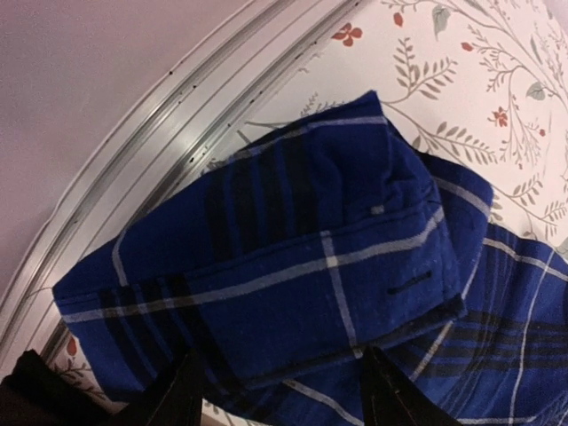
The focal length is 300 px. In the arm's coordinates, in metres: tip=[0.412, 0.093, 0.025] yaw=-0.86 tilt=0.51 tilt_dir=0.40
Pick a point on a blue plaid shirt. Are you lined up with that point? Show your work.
Blue plaid shirt: pixel (334, 240)
Spot straight below the gripper: (280, 357)
Error right in the picture ≈ 0.015 m
Error up in the picture ≈ 0.042 m
Picture right, in the arm's axes = (cos(yaw), sin(yaw)) = (cos(-0.86), sin(-0.86)) = (0.652, -0.758)
Picture up, in the arm's axes = (-sin(yaw), cos(yaw)) = (0.758, 0.652)
Move = error right × picture right + error up × picture up = 0.015 × (0.652, -0.758) + 0.042 × (0.758, 0.652) = (0.042, 0.016) m
New position = tip + move = (0.412, 0.093) + (0.042, 0.016) = (0.454, 0.109) m
Length of the move = √(0.042² + 0.016²) = 0.045 m
Lined up (within 0.02 m)? 0.045 ≥ 0.02, so no
